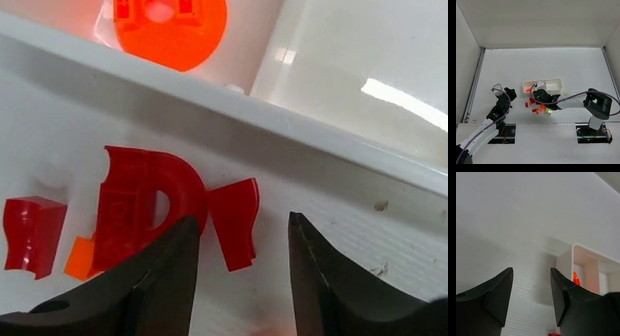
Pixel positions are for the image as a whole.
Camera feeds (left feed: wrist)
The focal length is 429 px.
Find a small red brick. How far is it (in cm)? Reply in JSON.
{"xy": [32, 233], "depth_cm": 17.2}
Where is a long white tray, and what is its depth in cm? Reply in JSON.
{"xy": [396, 171], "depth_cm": 10.9}
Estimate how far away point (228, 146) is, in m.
0.18
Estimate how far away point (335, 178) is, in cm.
17.2
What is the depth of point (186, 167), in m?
0.17
